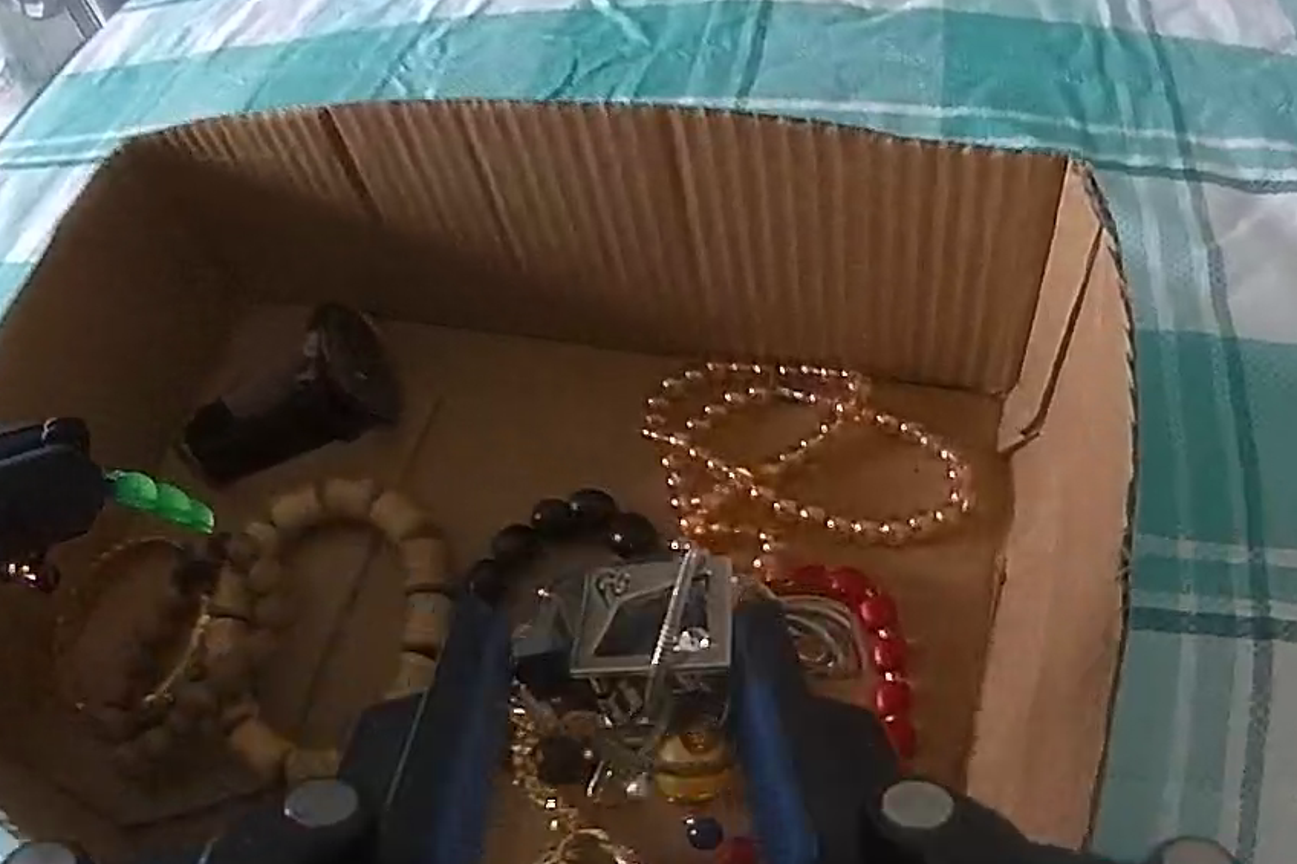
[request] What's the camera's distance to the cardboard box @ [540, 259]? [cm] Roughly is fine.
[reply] 27 cm.
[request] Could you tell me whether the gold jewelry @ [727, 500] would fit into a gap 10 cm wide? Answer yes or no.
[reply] yes
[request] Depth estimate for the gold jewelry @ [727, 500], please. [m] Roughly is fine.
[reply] It's about 0.24 m away.
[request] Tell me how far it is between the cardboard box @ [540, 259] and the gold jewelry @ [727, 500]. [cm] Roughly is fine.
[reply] Estimated: 9 cm.
